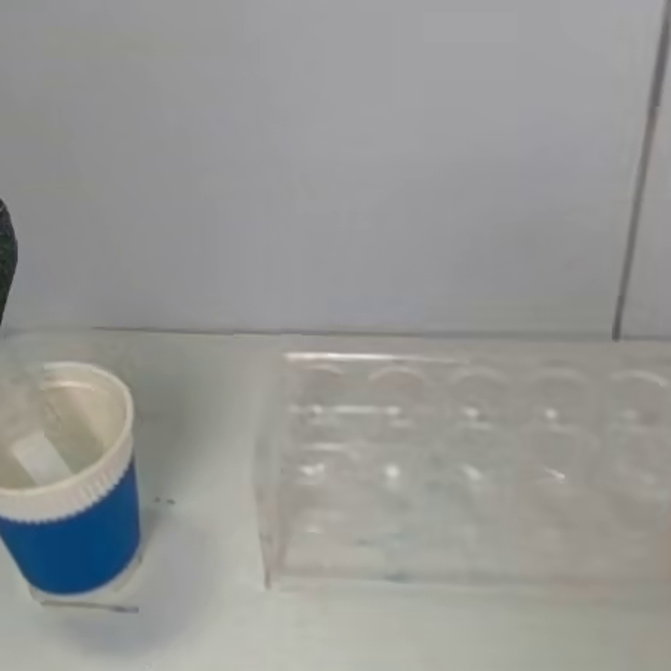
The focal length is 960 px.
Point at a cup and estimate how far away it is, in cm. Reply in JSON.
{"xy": [62, 506], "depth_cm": 40.6}
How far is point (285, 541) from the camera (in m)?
0.47
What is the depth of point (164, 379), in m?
0.60
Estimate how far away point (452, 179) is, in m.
0.52
